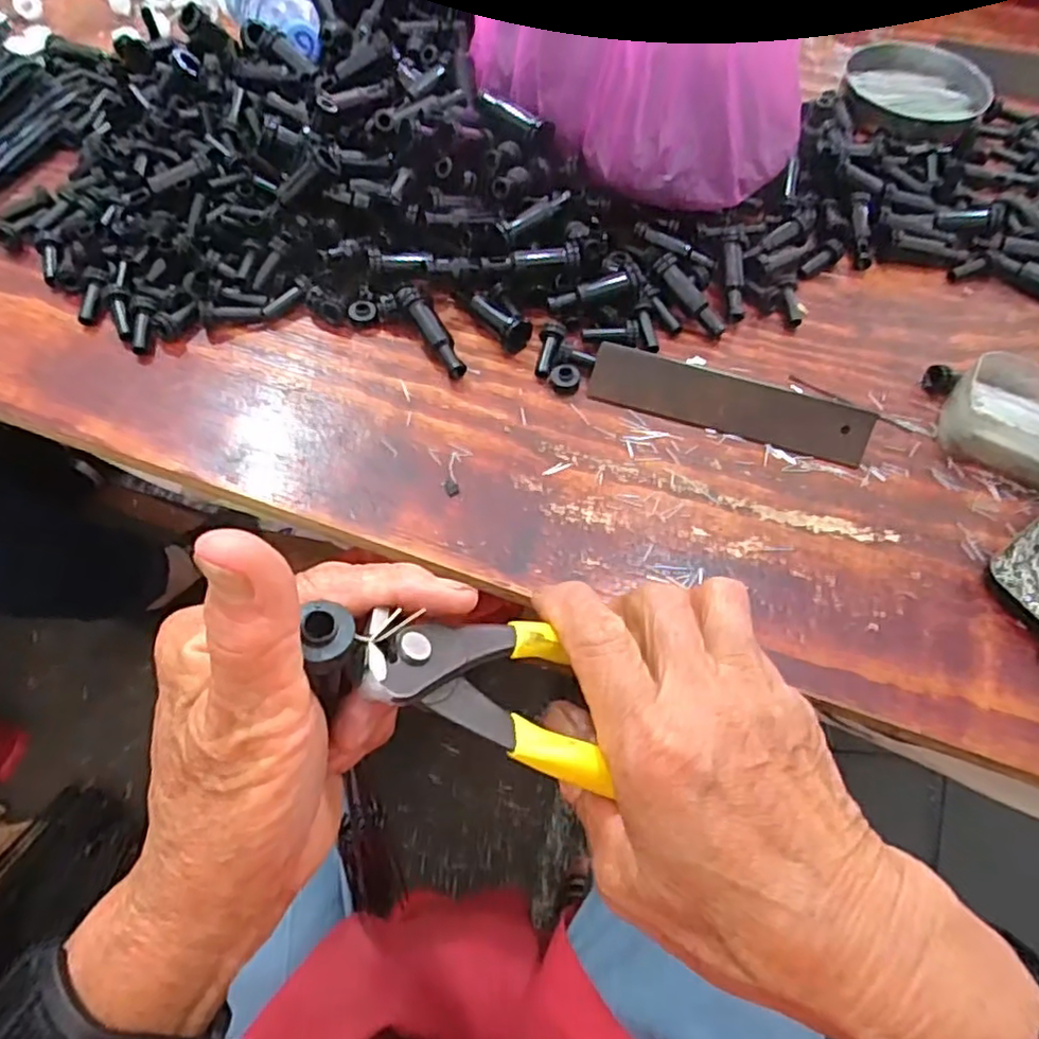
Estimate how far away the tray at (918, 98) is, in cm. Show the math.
Endpoints: (845, 67), (989, 108)
Physical size ≈ 13.4 cm
Apparent size = √((989 - 845)² + (108 - 67)²) = 150 px
Focal length ≈ 700 px
Depth = focal length · physical size / apparent size = 700 · 13.4 / 150 = 62.5 cm
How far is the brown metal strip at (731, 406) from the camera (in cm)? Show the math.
Endpoints: (591, 370), (869, 442)
Physical size ≈ 18.1 cm
Apparent size = √((869 - 591)² + (442 - 370)²) = 287 px
Depth = focal length · physical size / apparent size = 700 · 18.1 / 287 = 44.1 cm
